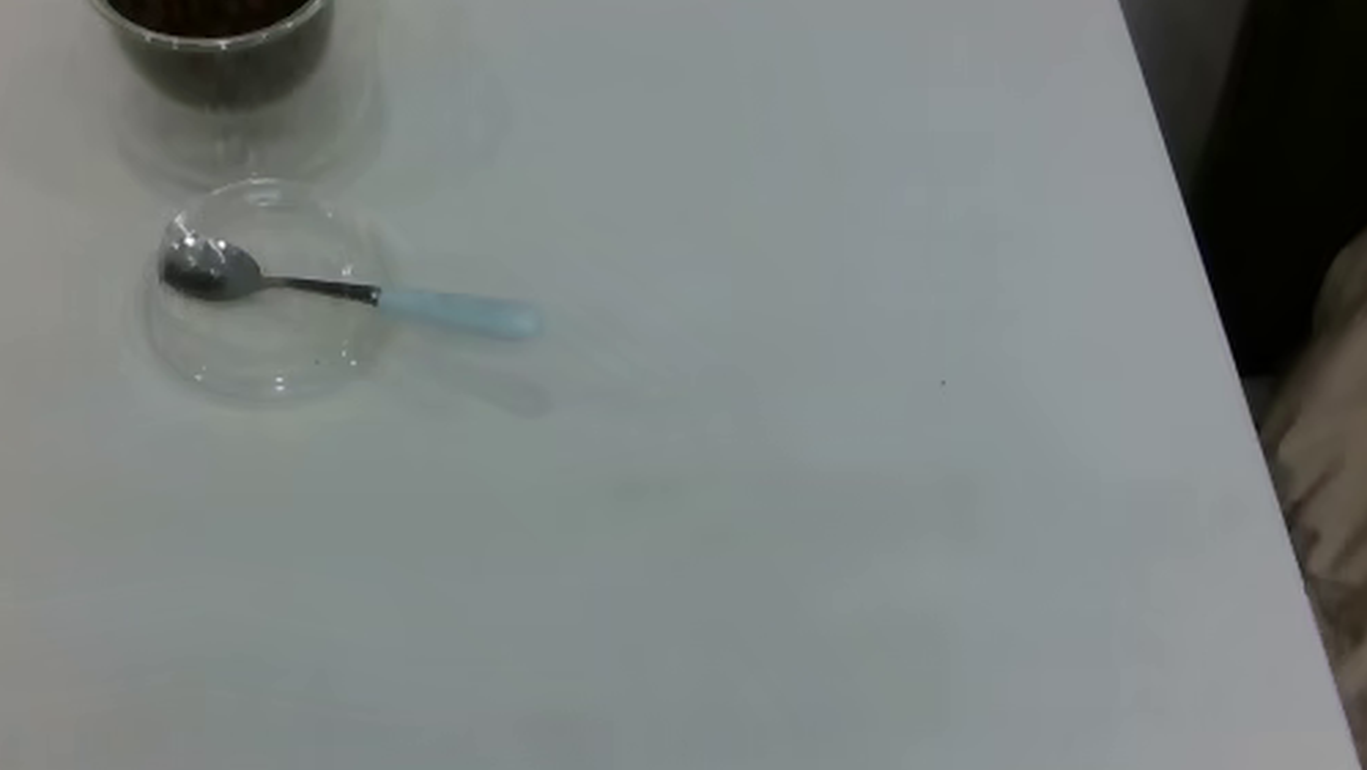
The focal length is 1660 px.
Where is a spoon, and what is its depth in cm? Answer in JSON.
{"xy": [206, 267], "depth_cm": 57.5}
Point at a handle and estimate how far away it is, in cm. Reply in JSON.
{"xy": [497, 319], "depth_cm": 57.0}
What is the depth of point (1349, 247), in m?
0.943
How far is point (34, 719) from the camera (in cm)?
49.4
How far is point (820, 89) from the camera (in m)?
0.630
